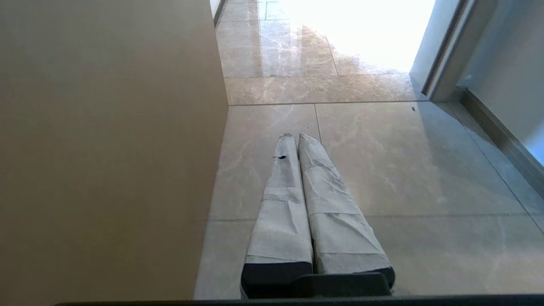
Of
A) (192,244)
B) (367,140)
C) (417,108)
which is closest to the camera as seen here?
(192,244)

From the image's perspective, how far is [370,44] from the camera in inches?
67.93

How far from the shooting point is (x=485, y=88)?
3.728 ft

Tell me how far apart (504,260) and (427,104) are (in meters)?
0.742

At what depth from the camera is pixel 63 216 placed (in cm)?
30.0

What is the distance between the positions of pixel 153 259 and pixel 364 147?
85.5cm

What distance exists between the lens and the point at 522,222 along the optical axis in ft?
2.771

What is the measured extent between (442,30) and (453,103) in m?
0.331

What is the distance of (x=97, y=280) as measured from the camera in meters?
0.354

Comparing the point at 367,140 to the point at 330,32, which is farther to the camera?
the point at 330,32

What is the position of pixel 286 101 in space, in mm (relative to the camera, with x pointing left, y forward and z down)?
(-66, 1329, -263)

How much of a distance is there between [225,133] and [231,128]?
0.129ft

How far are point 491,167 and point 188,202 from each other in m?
1.054

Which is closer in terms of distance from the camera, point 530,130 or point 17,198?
point 17,198

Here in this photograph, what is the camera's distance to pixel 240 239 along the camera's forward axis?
2.746 ft

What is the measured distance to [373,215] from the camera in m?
0.880

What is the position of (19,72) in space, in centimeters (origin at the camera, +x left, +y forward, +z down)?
(23.4, 25.4, -7.7)

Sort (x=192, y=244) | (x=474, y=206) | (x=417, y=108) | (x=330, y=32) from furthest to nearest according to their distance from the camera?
(x=330, y=32) > (x=417, y=108) > (x=474, y=206) > (x=192, y=244)

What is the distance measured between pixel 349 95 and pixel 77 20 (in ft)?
3.928

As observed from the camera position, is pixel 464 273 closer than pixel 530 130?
Yes

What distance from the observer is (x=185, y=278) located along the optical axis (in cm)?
66.5

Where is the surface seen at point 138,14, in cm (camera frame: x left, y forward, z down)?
(23.3, 47.7, -24.6)

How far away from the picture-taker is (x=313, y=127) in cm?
119.1
